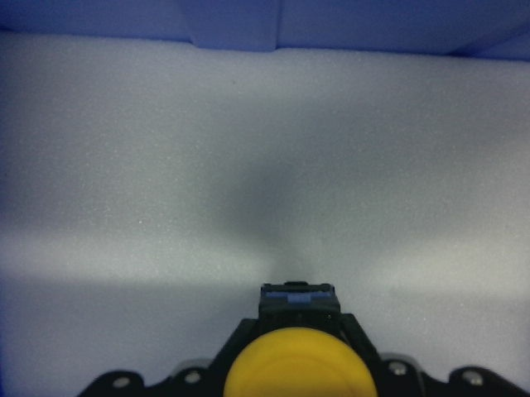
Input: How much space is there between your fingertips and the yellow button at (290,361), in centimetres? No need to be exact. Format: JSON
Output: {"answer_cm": 6}
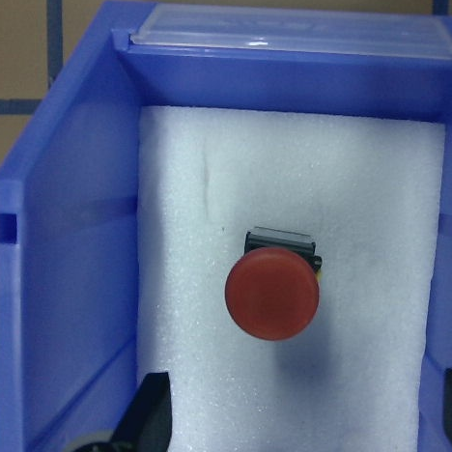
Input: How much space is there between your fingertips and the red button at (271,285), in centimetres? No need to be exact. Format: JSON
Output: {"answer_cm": 4}
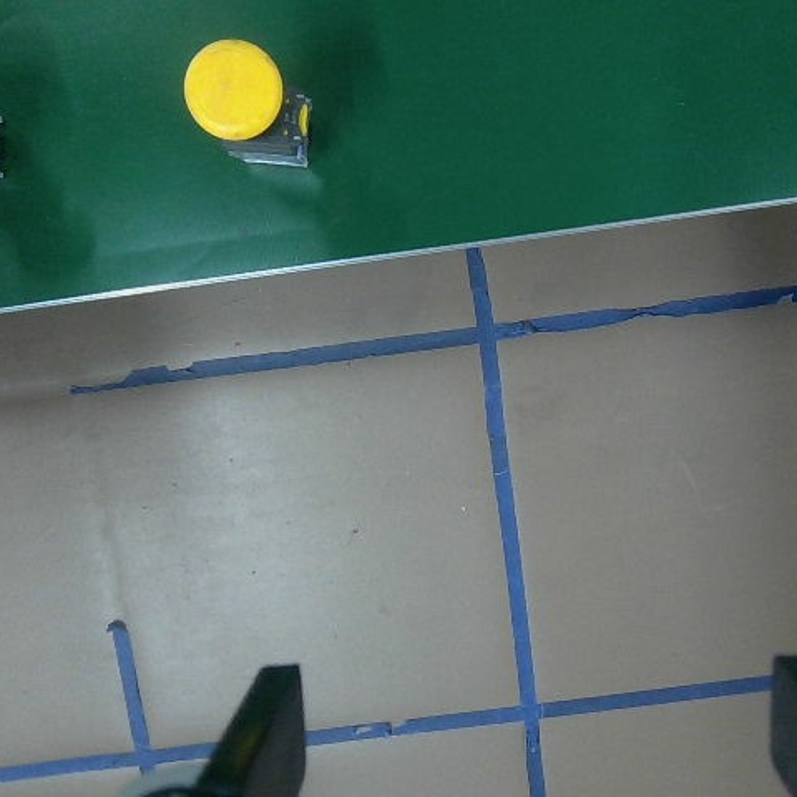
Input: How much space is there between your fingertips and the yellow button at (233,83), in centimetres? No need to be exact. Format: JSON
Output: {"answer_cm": 27}
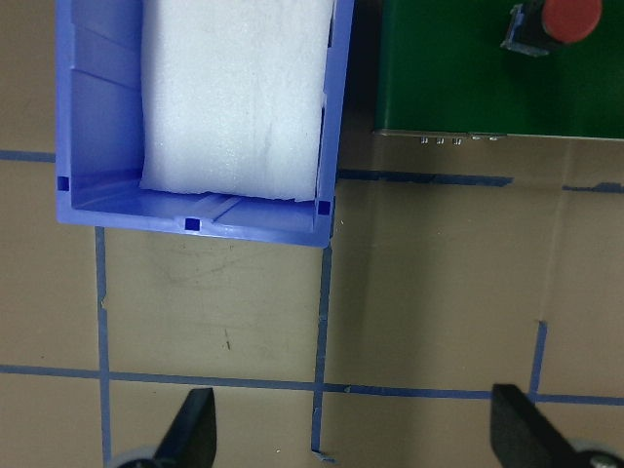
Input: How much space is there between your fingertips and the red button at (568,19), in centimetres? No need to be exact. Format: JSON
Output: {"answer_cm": 29}
